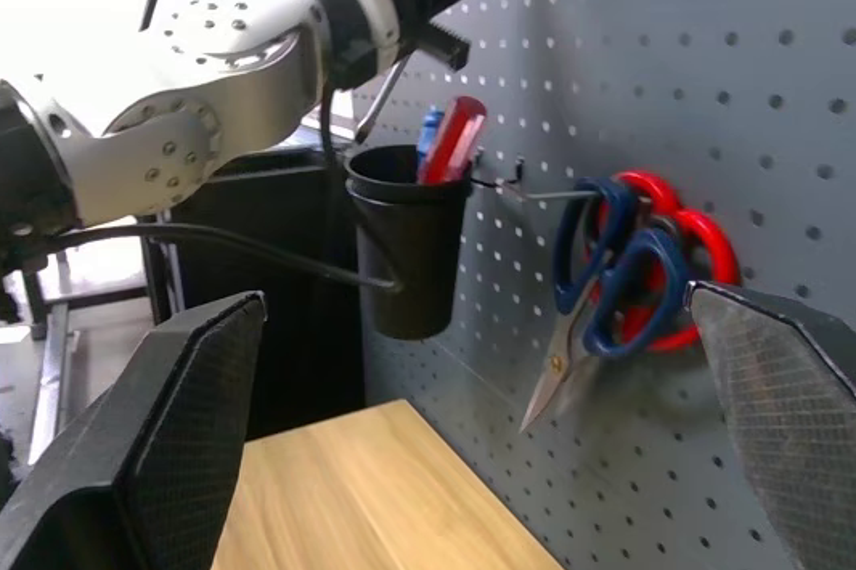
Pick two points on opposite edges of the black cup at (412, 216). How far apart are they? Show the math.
Actual span ≈ 13.0 cm
Opposite edges: (403, 145), (429, 336)
Span in pixels = √((429 − 403)² + (336 − 145)²) = 193 px
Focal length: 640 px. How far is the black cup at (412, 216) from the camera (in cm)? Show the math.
Depth = focal length × actual span ÷ span in pixels = 640 × 13.0 ÷ 193 = 43.1 cm
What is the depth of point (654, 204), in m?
0.301
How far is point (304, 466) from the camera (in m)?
0.515
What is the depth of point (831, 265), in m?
0.238
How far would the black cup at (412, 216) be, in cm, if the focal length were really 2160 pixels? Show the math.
Depth = focal length × actual span ÷ span in pixels = 2160 × 13.0 ÷ 193 = 145.5 cm
